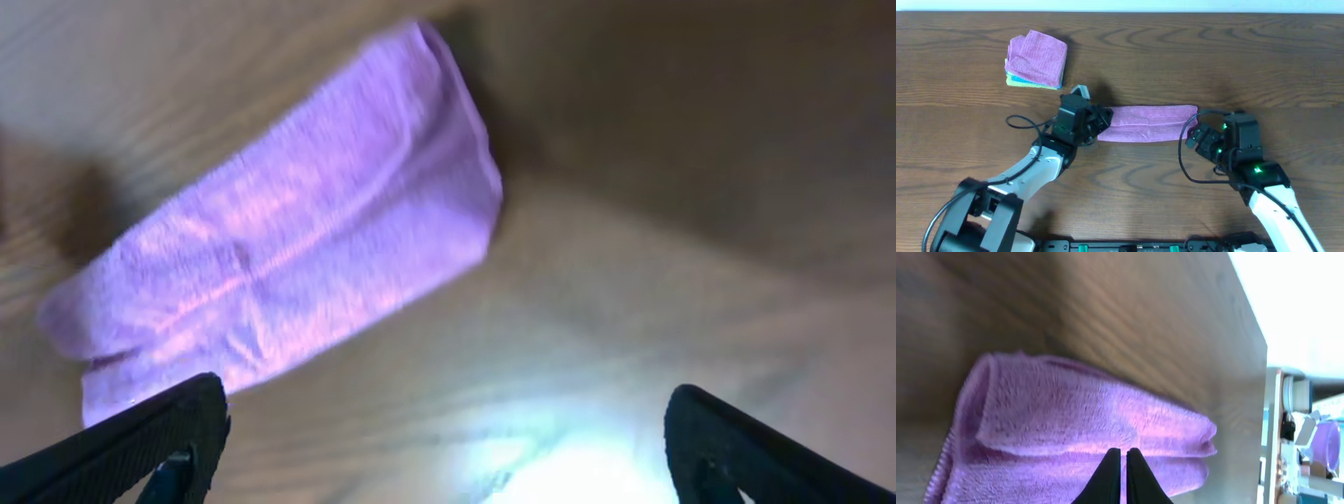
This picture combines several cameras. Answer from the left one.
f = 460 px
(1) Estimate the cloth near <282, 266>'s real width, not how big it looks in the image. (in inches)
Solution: I'd put it at 4 inches.
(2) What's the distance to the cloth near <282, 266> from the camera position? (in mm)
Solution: 223 millimeters.
